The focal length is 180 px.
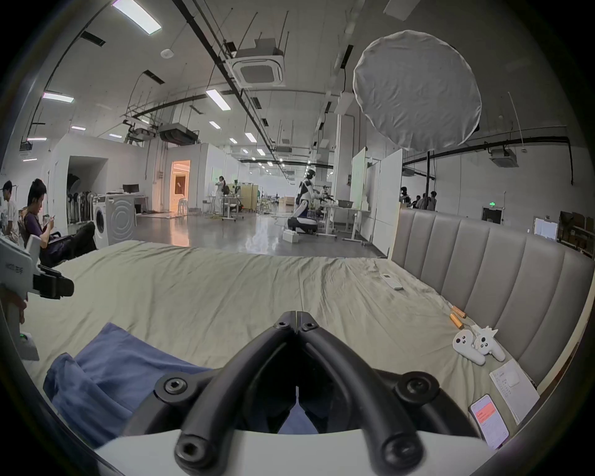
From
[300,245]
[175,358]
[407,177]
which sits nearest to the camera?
[175,358]

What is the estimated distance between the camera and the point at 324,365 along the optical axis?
0.063 meters

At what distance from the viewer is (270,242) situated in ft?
10.448

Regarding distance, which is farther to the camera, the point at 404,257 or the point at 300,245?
the point at 300,245

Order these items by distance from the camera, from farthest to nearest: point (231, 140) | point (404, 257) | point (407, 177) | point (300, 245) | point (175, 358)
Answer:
1. point (407, 177)
2. point (231, 140)
3. point (300, 245)
4. point (404, 257)
5. point (175, 358)

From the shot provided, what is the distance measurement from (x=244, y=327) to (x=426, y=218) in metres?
0.896

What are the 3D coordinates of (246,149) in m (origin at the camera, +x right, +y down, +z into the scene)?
(-2.350, -4.058, 7.147)

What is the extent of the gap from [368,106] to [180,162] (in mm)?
7791

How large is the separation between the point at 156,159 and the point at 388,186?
8111mm

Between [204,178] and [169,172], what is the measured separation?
1.791m

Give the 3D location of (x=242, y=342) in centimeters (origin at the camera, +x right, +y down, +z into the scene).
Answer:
(-13.1, 24.5, 35.4)

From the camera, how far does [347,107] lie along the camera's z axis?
3.670 metres

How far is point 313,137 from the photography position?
7076 millimetres

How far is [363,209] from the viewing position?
354.8cm

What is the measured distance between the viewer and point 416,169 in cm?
737.6

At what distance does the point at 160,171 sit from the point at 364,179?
7688 millimetres

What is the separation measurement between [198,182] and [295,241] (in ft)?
17.668

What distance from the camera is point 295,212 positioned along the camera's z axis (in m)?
4.118

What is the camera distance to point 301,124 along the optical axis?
6.554 meters

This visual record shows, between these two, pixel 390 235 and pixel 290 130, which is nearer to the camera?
pixel 390 235

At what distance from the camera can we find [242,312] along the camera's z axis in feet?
1.524

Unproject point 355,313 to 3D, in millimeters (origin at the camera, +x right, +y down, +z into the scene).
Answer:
(182, 236, 502)

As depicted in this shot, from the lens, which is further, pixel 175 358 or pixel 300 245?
pixel 300 245
